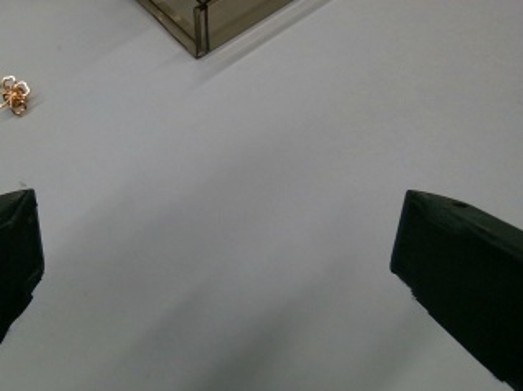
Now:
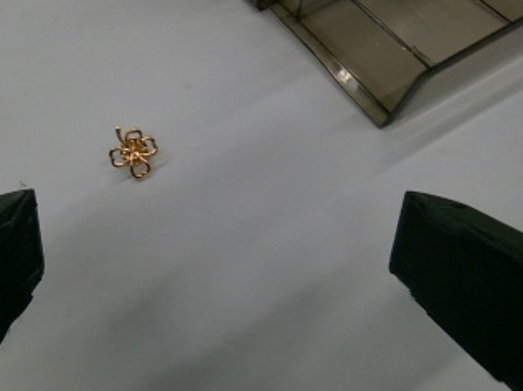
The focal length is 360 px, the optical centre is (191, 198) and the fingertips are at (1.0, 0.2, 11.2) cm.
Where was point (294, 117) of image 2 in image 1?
[135, 59]
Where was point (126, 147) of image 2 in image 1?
[5, 91]
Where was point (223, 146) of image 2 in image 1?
[83, 85]
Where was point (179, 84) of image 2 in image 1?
[50, 46]
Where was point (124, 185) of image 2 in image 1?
[9, 121]
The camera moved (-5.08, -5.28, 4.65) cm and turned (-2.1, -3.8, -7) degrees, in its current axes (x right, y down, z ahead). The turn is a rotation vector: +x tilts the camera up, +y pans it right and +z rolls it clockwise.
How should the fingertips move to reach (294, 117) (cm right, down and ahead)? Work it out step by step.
In image 1: (135, 59)
Lens distortion: small
Corrected for the turn = (135, 59) rotated by (2.1, 3.8, 7) degrees = (177, 40)
Parallax in x = 177 − 294 = -117 px
Pixels from centre = 177 − 191 = -14 px
Depth = (focal length × move right − pixels from centre × move ahead) ÷ parallax = (360 × (-5.08) − (-14) × 4.65) ÷ (-117) = (-1828.8 − (-65.1)) ÷ (-117) = -1763.7 ÷ (-117) = 15.1 cm
Right of the camera = (x − centre x) × depth ÷ focal length = (294 − 191) × 15.1 ÷ 360 = 4.3 cm
Down from the camera = (y − centre y) × depth ÷ focal length = (117 − 198) × 15.1 ÷ 360 = -3.4 cm
Offset = (right, down, depth) − fingertips = (4.3, -3.4, 15.1) − (1.0, 0.2, 11.2) = (3.3, -3.6, 3.9) cm
Between the fingers? no
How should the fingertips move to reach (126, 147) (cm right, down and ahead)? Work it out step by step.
In image 1: (5, 91)
Lens distortion: small
Corrected for the turn = (5, 91) rotated by (2.1, 3.8, 7) degrees = (47, 60)
Parallax in y = 60 − 147 = -87 px
Pixels from centre = 60 − 198 = -138 px
Depth = (focal length × move down − pixels from centre × move ahead) ÷ parallax = (360 × (-5.28) − (-138) × 4.65) ÷ (-87) = (-1900.8 − (-641.7)) ÷ (-87) = -1259.1 ÷ (-87) = 14.5 cm
Right of the camera = (x − centre x) × depth ÷ focal length = (126 − 191) × 14.5 ÷ 360 = -2.6 cm
Down from the camera = (y − centre y) × depth ÷ focal length = (147 − 198) × 14.5 ÷ 360 = -2.1 cm
Offset = (right, down, depth) − fingertips = (-2.6, -2.1, 14.5) − (1.0, 0.2, 11.2) = (-3.6, -2.3, 3.3) cm
Between the fingers? no
